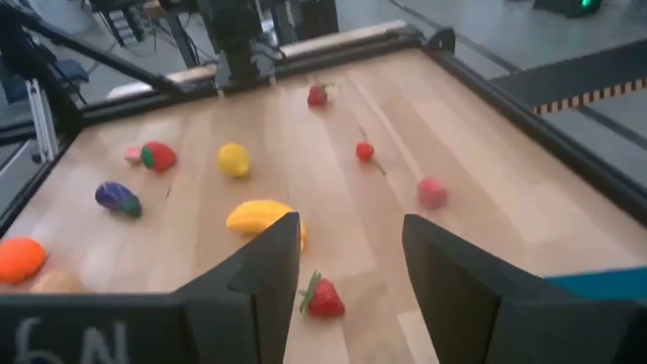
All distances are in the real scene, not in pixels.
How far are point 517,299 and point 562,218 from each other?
0.333m

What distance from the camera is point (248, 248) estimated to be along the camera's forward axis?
0.078 m

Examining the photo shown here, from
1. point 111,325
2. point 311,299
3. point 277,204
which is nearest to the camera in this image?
point 111,325

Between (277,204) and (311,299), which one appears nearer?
(311,299)

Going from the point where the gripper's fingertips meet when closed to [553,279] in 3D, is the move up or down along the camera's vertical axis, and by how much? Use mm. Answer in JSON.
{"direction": "down", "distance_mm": 48}

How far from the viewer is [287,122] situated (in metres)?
0.547

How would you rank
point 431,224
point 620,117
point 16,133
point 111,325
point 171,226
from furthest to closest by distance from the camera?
1. point 620,117
2. point 16,133
3. point 171,226
4. point 431,224
5. point 111,325

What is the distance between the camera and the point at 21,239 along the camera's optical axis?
1.251ft

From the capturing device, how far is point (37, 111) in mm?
595

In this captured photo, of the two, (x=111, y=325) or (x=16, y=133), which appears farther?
(x=16, y=133)

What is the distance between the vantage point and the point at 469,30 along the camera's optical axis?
288.3 cm

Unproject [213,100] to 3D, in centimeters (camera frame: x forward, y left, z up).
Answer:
(66.5, 21.9, 16.1)

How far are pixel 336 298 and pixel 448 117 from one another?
1.088 ft

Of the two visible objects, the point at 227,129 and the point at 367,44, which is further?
the point at 367,44

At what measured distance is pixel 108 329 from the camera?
3.5 cm

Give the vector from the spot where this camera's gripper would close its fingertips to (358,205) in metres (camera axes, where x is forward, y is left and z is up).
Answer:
(0.269, -0.032, -0.011)

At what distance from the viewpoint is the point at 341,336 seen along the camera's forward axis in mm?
271

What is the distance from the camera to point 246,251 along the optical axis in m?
0.076

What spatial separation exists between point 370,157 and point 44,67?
62.0cm

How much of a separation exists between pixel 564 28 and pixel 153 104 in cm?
315.7

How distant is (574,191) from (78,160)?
73.0 centimetres

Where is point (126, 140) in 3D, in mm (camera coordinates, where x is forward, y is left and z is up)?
(597, 357, 73)

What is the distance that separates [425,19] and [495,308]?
12.127 ft

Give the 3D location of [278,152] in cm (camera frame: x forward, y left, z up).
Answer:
(48.7, 6.4, 4.1)

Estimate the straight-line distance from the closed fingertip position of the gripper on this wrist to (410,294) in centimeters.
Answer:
20.9

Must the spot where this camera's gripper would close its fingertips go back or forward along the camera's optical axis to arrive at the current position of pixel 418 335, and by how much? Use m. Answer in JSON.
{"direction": "forward", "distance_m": 0.153}

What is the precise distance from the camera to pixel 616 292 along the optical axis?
0.709 ft
